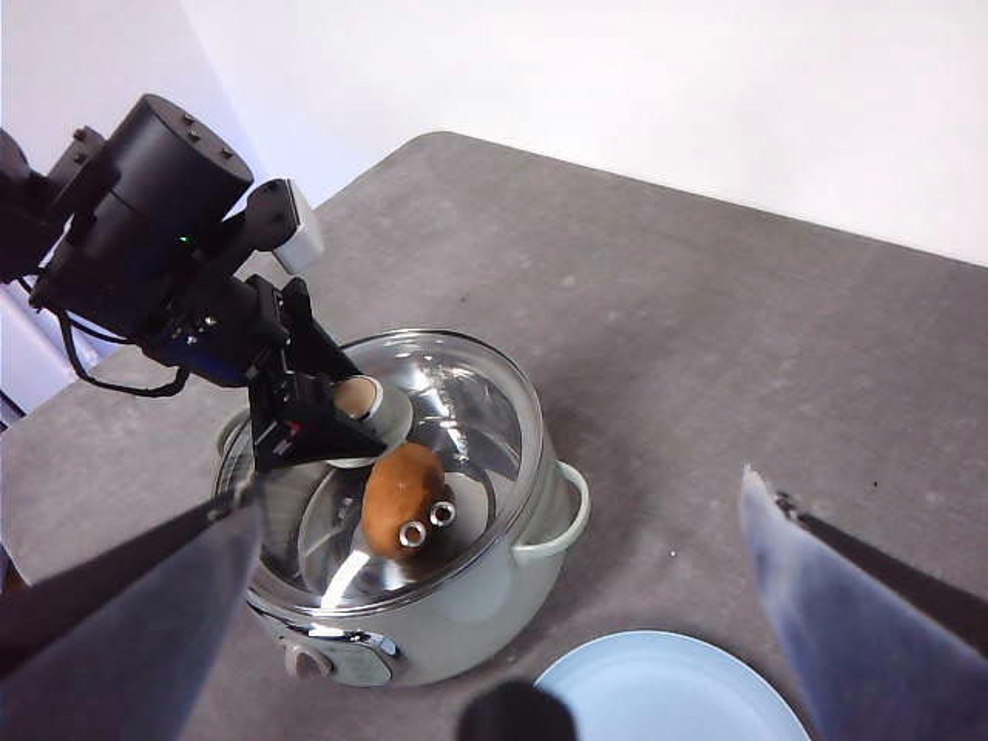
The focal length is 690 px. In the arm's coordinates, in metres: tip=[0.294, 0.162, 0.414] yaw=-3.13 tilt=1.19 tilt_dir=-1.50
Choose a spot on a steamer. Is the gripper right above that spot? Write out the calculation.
Steamer: at (465, 619)
Going straight down, the gripper lands: below the picture
Gap right in the picture ~ -0.067 m
Gap up in the picture ~ 0.135 m
Picture right, in the arm's axes = (cos(yaw), sin(yaw)) = (cos(-3.13), sin(-3.13)) = (-1.000, -0.012)
Picture up, in the arm's axes = (-sin(yaw), cos(yaw)) = (0.012, -1.000)
Move = gap right * picture right + gap up * picture up = -0.067 * (-1.000, -0.012) + 0.135 * (0.012, -1.000) = (0.069, -0.134) m
Target = tip + move = (0.294, 0.162) + (0.069, -0.134) = (0.363, 0.028) m
Distance to move = sqrt(0.069**2 + (-0.134)**2) = 0.151 m
Lined up (within 0.02 m)? 0.151 >= 0.02, so no
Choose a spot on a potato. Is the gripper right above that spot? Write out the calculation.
Potato: at (399, 491)
Going straight down, the gripper lands: below the picture
Gap right in the picture ~ -0.116 m
Gap up in the picture ~ 0.224 m
Picture right, in the arm's axes = (cos(yaw), sin(yaw)) = (cos(-3.13), sin(-3.13)) = (-1.000, -0.012)
Picture up, in the arm's axes = (-sin(yaw), cos(yaw)) = (0.012, -1.000)
Move = gap right * picture right + gap up * picture up = -0.116 * (-1.000, -0.012) + 0.224 * (0.012, -1.000) = (0.119, -0.223) m
Target = tip + move = (0.294, 0.162) + (0.119, -0.223) = (0.413, -0.061) m
Distance to move = sqrt(0.119**2 + (-0.223)**2) = 0.253 m
Lined up (within 0.02 m)? 0.253 >= 0.02, so no
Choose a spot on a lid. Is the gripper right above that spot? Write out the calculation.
Lid: at (471, 408)
Going straight down, the gripper lands: below the picture
Gap right in the picture ~ -0.069 m
Gap up in the picture ~ 0.311 m
Picture right, in the arm's axes = (cos(yaw), sin(yaw)) = (cos(-3.13), sin(-3.13)) = (-1.000, -0.012)
Picture up, in the arm's axes = (-sin(yaw), cos(yaw)) = (0.012, -1.000)
Move = gap right * picture right + gap up * picture up = -0.069 * (-1.000, -0.012) + 0.311 * (0.012, -1.000) = (0.073, -0.310) m
Target = tip + move = (0.294, 0.162) + (0.073, -0.310) = (0.367, -0.148) m
Distance to move = sqrt(0.073**2 + (-0.310)**2) = 0.318 m
Lined up (within 0.02 m)? 0.318 >= 0.02, so no
